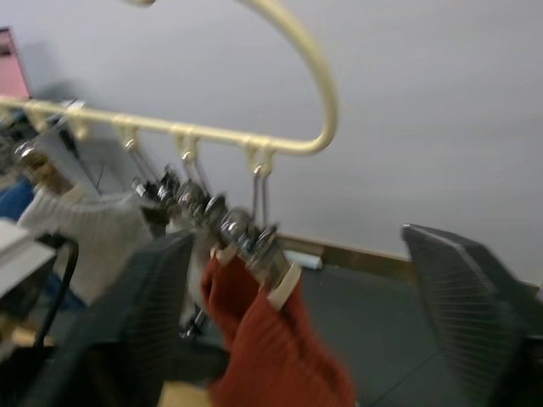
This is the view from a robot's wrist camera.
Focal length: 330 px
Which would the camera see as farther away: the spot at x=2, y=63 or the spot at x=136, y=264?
The spot at x=2, y=63.
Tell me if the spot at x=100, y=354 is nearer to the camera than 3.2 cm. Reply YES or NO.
NO.
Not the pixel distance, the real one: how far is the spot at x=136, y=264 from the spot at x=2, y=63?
125.9 cm.
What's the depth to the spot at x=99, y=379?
6.3 cm.
